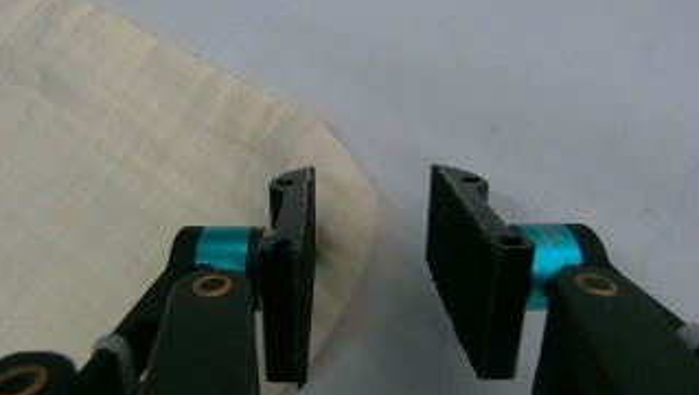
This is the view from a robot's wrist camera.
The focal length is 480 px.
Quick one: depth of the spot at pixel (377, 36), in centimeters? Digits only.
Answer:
13.8
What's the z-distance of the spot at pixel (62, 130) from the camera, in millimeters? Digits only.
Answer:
145
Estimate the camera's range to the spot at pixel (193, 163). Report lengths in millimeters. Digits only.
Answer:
133
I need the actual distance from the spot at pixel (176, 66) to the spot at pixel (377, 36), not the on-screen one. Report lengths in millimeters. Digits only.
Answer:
63
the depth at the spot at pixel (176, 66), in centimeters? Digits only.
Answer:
14.6
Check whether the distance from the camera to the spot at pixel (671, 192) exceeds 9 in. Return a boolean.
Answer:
false
